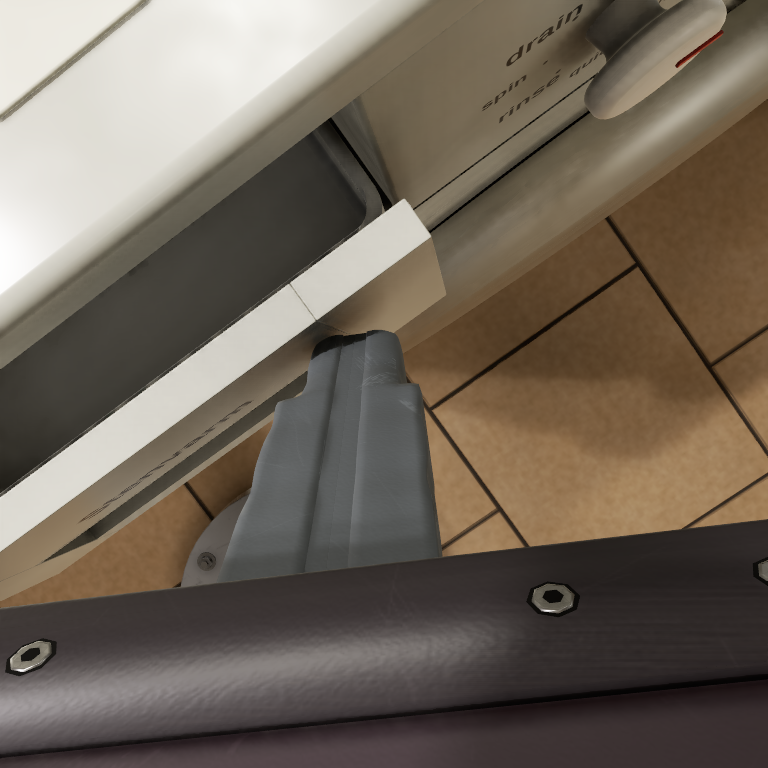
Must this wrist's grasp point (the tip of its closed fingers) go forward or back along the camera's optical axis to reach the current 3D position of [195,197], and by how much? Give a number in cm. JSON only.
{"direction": "back", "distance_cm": 5.2}

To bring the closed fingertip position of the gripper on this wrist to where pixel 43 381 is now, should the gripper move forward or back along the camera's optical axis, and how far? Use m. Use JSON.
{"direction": "forward", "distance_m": 0.056}

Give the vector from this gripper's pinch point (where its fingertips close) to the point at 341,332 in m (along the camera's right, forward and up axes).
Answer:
(-0.006, 0.004, 0.012)

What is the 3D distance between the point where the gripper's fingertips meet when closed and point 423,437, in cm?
6.4

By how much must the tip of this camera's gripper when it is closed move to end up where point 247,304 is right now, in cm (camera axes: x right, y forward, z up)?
(-3.9, 5.1, 2.4)

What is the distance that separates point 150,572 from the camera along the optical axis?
1.03 m

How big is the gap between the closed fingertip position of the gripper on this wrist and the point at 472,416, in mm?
808

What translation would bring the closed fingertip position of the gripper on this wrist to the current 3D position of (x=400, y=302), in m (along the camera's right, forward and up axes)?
(0.010, 0.021, 0.021)

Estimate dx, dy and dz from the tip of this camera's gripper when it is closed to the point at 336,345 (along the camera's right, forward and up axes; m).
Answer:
(-0.006, -0.013, 0.007)

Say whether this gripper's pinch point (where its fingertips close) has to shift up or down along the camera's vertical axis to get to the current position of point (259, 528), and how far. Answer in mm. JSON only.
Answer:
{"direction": "down", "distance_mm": 23}

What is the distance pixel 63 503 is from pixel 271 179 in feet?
0.40

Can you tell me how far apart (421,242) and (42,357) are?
152 millimetres

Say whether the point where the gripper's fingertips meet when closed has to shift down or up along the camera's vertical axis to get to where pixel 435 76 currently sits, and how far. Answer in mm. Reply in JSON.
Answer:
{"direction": "up", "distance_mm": 69}

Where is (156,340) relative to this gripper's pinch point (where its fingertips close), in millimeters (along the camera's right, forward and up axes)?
(-70, 53, 12)

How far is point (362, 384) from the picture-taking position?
148 mm

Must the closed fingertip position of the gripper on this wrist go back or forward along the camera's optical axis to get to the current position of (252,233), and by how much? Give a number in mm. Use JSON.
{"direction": "forward", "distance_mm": 48}

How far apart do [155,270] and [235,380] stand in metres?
0.10

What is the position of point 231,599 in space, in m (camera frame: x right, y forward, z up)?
(-0.016, 0.074, -0.022)

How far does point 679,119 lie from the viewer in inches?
12.40

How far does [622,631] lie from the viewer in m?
0.06
